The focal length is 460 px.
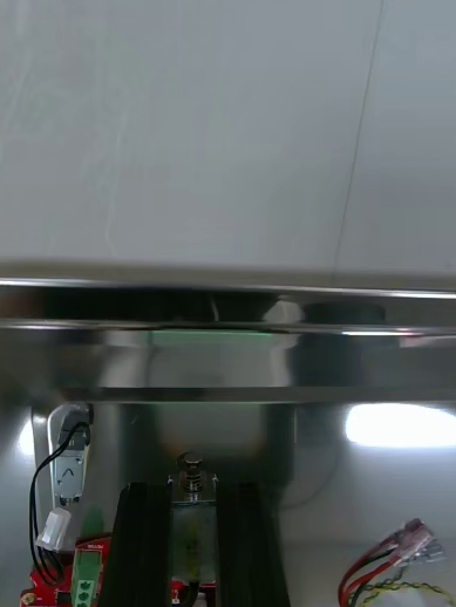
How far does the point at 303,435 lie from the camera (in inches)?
7.33

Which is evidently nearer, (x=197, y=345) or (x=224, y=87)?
(x=224, y=87)

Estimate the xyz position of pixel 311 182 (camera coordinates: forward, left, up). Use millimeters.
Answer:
(145, -26, 38)

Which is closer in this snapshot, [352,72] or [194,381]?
[352,72]

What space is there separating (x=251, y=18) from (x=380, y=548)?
225 mm

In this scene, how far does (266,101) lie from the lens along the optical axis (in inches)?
5.26

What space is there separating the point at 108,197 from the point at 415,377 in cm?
13.3

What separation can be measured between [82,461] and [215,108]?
0.135m

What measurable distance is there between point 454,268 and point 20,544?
200 millimetres

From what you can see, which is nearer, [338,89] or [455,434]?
[338,89]

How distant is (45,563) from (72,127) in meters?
0.173

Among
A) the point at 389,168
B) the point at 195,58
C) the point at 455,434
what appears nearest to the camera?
the point at 195,58

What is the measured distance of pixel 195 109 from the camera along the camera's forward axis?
13.1 centimetres

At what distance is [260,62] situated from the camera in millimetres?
129

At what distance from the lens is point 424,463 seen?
203 mm

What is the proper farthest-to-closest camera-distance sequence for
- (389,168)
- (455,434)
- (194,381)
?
(455,434) > (194,381) > (389,168)

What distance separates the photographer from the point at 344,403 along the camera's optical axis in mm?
183

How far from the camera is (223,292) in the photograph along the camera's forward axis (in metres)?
0.124

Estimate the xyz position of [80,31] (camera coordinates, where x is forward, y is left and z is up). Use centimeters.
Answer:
(11.8, 4.0, 7.4)

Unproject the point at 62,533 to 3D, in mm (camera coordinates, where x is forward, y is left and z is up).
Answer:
(188, 68, -94)

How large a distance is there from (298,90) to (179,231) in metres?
0.055

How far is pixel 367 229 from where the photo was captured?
155 mm

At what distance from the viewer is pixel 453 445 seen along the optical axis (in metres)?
0.201
